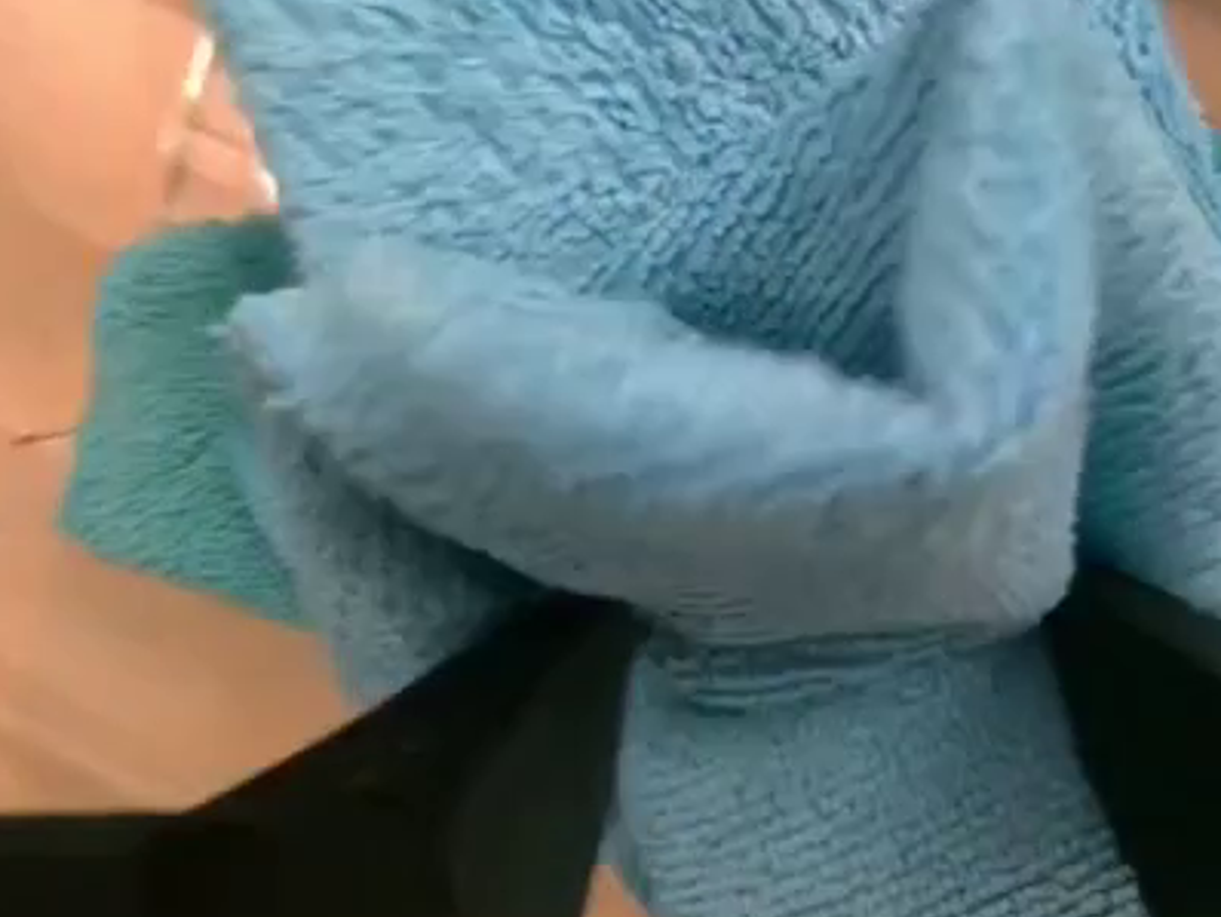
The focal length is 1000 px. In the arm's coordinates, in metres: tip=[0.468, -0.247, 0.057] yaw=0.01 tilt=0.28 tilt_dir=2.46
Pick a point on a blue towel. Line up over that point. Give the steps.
Blue towel: at (802, 314)
Spot straight below the gripper: (859, 604)
Gap right in the image ≈ -0.005 m
Gap up in the image ≈ 0.032 m
Image right, in the arm's axes = (cos(yaw), sin(yaw)) = (cos(0.01), sin(0.01)) = (1.000, 0.010)
Image up, in the arm's axes = (-sin(yaw), cos(yaw)) = (-0.010, 1.000)
Move = gap right * image right + gap up * image up = -0.005 * (1.000, 0.010) + 0.032 * (-0.010, 1.000) = (-0.005, 0.032) m
Target = tip + move = (0.468, -0.247) + (-0.005, 0.032) = (0.463, -0.215) m
Length of the move = sqrt((-0.005)^2 + 0.032^2) = 0.032 m
Already lined up (within 0.02 m)? 0.032 >= 0.02, so no
